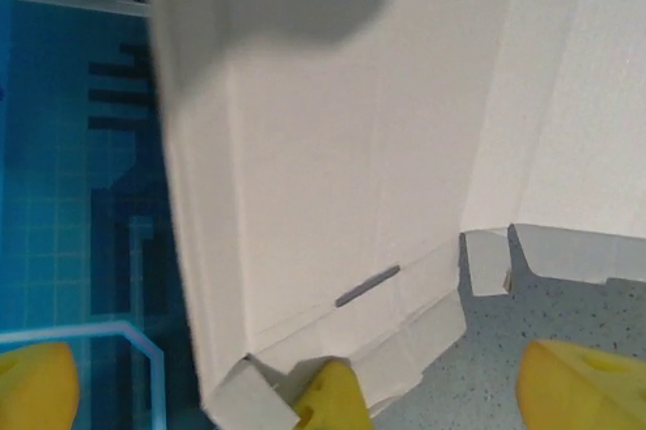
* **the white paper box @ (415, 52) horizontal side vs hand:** right
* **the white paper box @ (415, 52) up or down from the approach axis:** up
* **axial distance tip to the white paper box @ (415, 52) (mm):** 115
